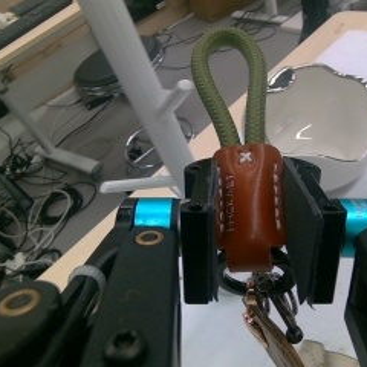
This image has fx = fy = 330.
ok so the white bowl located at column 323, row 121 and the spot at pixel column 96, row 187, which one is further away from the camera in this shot Looks like the spot at pixel column 96, row 187.
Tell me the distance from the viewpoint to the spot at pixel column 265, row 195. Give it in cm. 9.4 cm or so.
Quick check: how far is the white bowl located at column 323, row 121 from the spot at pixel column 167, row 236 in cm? They're about 32.6 cm apart.
